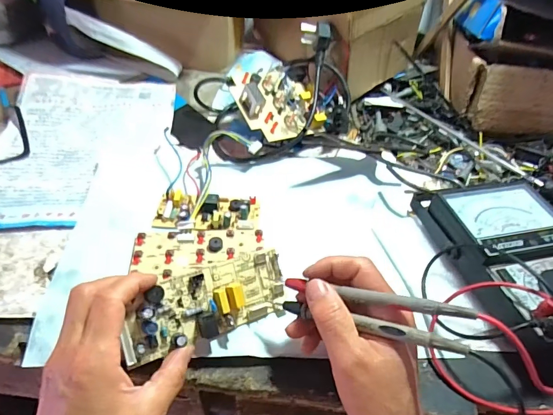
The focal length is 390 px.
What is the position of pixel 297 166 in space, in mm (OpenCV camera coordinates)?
(26, -51, 483)

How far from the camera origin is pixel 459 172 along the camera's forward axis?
48.0 cm

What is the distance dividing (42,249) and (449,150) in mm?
493

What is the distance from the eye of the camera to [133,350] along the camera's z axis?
28.0 centimetres

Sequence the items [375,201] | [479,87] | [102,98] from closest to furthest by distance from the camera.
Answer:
[375,201], [479,87], [102,98]

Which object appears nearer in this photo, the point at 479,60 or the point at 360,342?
the point at 360,342

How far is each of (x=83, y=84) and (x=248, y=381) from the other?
481 mm

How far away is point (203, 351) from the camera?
0.307 m

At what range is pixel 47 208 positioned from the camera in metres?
0.416

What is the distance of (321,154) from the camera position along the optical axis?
19.99 inches

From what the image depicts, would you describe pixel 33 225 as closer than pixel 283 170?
Yes

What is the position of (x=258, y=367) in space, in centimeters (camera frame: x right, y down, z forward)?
(-1.5, 12.8, 31.1)

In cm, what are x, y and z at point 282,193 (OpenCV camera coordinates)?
(0.7, -1.6, 44.9)

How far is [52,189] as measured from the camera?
444mm

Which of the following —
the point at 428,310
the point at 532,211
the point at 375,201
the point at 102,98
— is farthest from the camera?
the point at 102,98

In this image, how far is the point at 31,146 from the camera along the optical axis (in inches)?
19.04

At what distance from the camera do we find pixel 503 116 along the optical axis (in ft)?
1.645

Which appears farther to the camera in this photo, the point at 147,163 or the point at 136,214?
the point at 147,163

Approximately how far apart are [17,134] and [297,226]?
1.246 feet

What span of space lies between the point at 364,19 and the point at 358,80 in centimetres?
9.3

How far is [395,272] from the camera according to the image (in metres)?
0.372

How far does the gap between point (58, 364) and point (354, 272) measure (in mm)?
198

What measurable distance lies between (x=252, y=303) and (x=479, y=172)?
0.334 m
